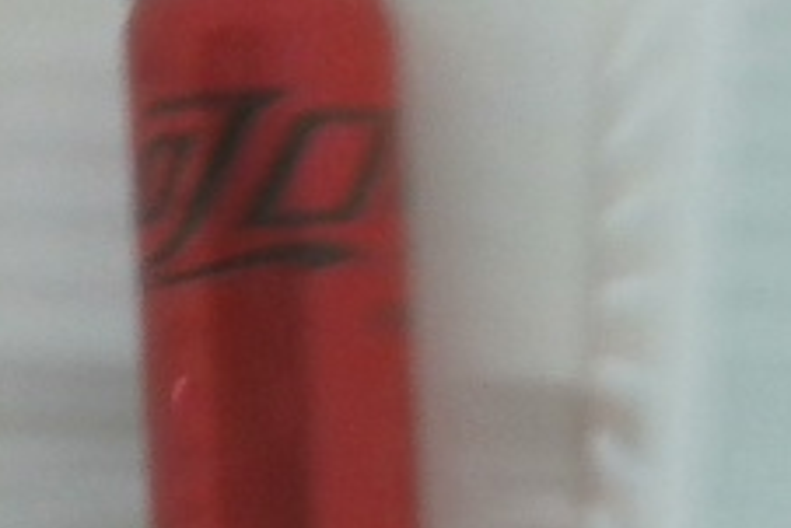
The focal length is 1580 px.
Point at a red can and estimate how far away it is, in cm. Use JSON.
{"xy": [278, 326], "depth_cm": 27.4}
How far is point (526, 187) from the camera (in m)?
0.340
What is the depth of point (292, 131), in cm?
27.5
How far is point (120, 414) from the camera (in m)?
0.335
